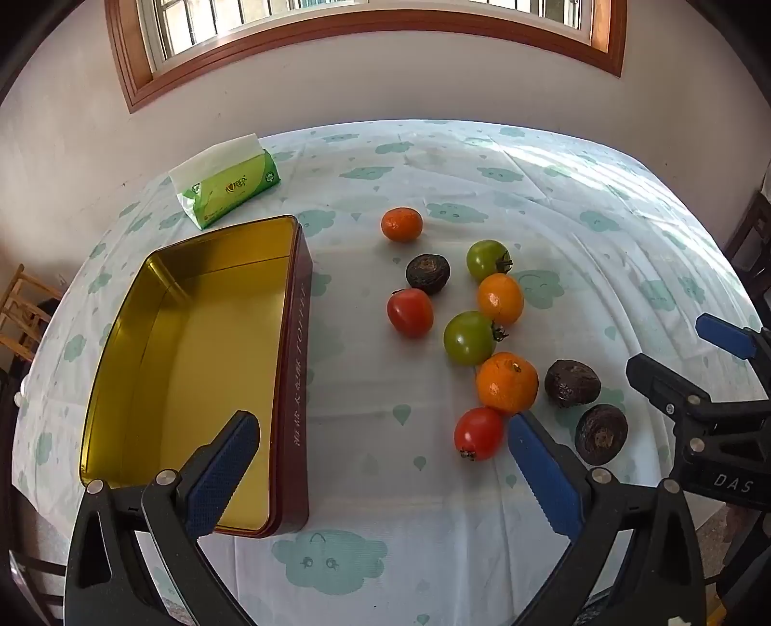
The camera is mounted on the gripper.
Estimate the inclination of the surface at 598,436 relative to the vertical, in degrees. 60°
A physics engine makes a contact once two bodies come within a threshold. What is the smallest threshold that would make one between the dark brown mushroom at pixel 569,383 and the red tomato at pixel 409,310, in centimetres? 9 centimetres
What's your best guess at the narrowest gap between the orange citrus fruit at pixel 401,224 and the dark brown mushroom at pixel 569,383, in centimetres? 16 centimetres
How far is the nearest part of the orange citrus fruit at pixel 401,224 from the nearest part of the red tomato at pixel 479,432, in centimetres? 17 centimetres
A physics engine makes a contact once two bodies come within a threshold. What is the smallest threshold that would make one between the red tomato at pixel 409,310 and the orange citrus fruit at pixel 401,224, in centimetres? 8 centimetres
